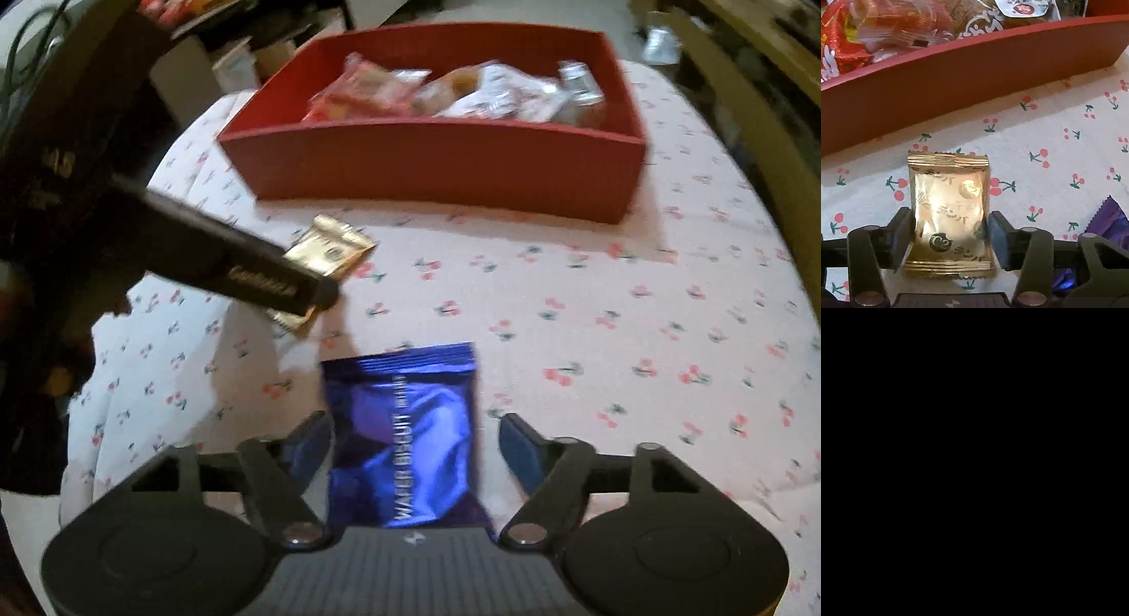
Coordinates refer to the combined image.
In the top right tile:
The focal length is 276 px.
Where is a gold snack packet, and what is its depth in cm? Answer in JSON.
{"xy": [949, 211], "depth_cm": 15.5}
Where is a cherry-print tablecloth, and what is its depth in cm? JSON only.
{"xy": [1100, 141], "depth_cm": 19.1}
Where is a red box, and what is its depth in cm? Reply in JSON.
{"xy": [938, 75], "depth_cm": 14.6}
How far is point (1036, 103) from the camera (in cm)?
19.9
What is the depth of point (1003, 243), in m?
0.11
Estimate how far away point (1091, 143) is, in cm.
19.0
